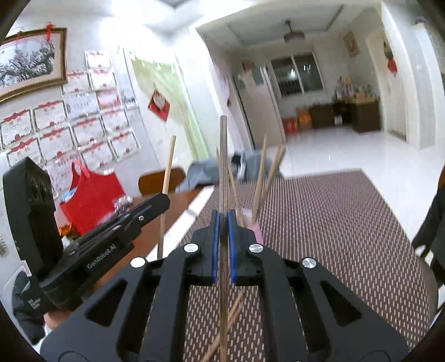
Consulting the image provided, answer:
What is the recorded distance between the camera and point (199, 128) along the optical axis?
2.321 metres

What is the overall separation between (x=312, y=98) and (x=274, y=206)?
459.3 cm

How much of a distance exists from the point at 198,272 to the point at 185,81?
8.189ft

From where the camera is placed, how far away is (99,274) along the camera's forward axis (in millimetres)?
73

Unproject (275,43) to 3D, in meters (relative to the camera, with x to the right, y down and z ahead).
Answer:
(1.442, -3.463, 3.504)

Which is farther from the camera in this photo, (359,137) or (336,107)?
(336,107)

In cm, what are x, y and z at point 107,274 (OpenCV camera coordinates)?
(-33.9, 30.2, 35.8)

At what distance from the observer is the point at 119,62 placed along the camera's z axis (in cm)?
114.8

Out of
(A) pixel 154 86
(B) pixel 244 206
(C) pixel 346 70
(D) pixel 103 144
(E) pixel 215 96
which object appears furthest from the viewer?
(C) pixel 346 70

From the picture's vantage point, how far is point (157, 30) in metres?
1.640

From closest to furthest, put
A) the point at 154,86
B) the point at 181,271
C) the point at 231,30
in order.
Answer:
the point at 181,271, the point at 154,86, the point at 231,30

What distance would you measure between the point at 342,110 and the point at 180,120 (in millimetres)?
3858

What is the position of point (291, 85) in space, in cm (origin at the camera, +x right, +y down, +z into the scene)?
(187.2, -229.3, 392.6)

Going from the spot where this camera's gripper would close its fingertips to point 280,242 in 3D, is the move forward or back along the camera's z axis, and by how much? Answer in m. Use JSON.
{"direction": "forward", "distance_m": 0.209}

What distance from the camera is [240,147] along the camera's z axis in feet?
8.828

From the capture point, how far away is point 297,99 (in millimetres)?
4018

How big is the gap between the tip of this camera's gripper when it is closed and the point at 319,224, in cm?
32.3

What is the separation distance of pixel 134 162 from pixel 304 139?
3377mm

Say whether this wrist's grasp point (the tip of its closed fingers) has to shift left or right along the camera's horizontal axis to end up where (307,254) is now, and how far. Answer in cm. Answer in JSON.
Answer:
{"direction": "right", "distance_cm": 16.7}

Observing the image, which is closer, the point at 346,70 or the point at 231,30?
the point at 231,30

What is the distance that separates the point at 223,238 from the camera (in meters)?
0.115

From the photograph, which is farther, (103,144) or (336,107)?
(336,107)

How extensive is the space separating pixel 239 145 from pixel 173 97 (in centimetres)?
121.3

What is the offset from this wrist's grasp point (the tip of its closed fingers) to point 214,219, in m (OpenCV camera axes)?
(-0.006, -0.005, -0.018)

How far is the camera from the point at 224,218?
12.1 centimetres

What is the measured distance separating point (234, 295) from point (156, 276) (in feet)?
0.848

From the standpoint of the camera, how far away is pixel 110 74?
3.497 ft
